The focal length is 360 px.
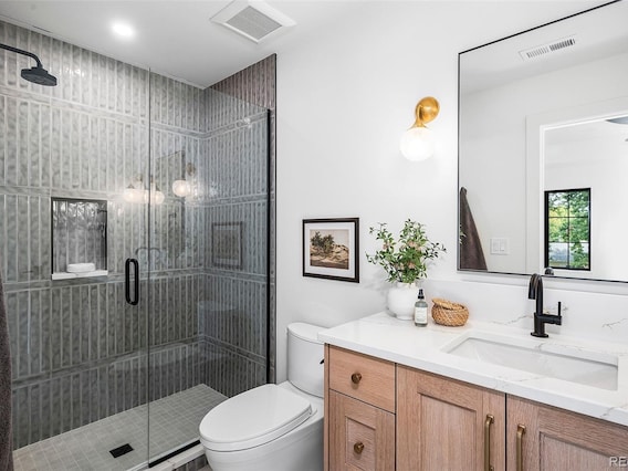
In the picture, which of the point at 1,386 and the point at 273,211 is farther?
the point at 273,211

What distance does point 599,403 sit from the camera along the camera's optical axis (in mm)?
784

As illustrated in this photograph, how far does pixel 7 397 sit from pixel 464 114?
1831mm

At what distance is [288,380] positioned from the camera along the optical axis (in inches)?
83.2

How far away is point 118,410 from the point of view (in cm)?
209

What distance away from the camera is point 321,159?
2.12 metres

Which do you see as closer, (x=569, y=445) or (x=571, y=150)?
(x=569, y=445)

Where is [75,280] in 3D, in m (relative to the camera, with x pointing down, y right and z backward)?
(0.24, -1.29, -2.00)

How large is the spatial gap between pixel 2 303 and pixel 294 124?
1.73 meters

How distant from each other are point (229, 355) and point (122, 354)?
24.1 inches

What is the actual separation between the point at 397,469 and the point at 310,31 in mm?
2225

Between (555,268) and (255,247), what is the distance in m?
1.68

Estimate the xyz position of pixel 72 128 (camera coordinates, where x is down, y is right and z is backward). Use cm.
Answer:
(-56, -127, -194)

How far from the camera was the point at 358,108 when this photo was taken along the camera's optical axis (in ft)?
6.34

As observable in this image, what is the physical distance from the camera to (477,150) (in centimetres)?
154

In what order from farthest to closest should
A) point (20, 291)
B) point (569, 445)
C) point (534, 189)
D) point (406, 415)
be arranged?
1. point (20, 291)
2. point (534, 189)
3. point (406, 415)
4. point (569, 445)

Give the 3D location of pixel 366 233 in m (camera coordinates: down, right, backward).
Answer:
(-0.01, 0.28, -1.90)

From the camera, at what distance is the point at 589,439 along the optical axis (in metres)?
0.81

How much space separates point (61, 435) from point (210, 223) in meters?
1.36

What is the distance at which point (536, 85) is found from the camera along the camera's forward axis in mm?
1406

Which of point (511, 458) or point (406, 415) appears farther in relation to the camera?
point (406, 415)

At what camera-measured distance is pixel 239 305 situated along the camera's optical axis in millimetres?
2350

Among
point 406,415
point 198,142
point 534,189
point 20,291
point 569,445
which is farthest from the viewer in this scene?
point 198,142
